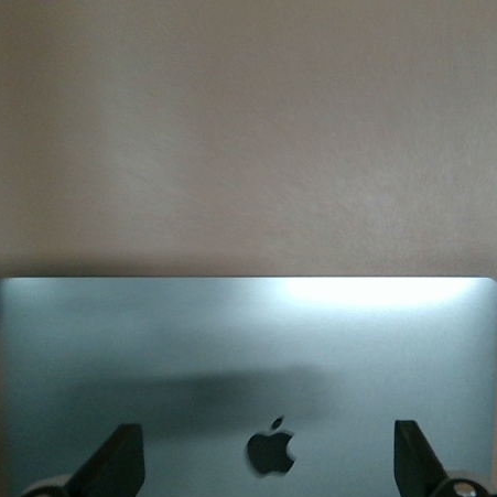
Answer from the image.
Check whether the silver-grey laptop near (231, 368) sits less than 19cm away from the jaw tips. Yes.
